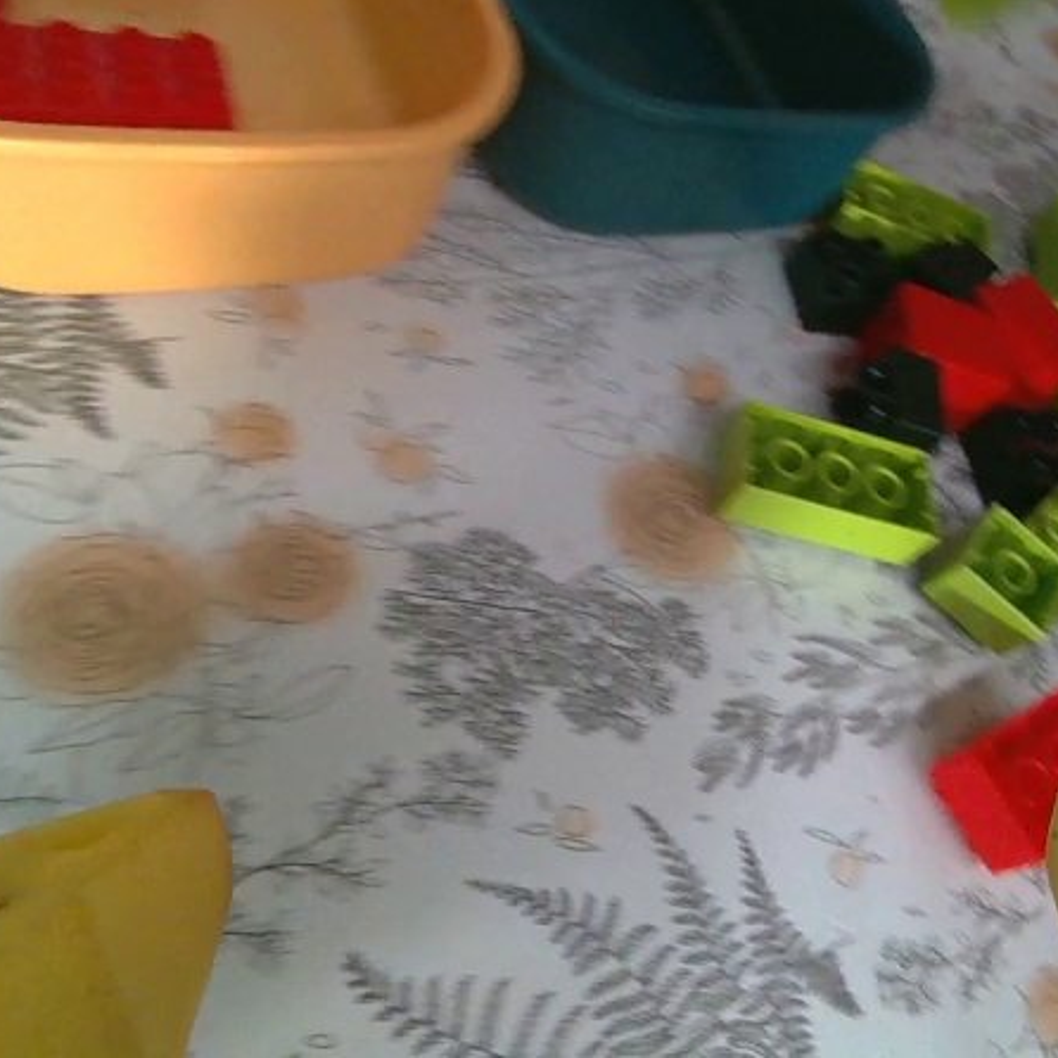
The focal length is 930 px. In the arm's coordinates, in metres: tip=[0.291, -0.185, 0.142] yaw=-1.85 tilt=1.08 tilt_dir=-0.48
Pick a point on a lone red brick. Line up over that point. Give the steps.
Lone red brick: at (1028, 776)
Going straight down, the gripper lands at: (427, 970)
Offset right in the image ≈ 0.149 m
Offset up in the image ≈ 0.049 m
Image right, in the arm's axes = (cos(yaw), sin(yaw)) = (cos(-1.85), sin(-1.85)) = (-0.276, -0.961)
Image up, in the arm's axes = (-sin(yaw), cos(yaw)) = (0.961, -0.276)
Move = offset right × image right + offset up × image up = 0.149 × (-0.276, -0.961) + 0.049 × (0.961, -0.276) = (0.006, -0.157) m
New position = tip + move = (0.291, -0.185) + (0.006, -0.157) = (0.297, -0.342) m
Distance to move = √(0.006² + (-0.157)²) = 0.157 m
Lined up already (within 0.02 m)? 0.157 ≥ 0.02, so no
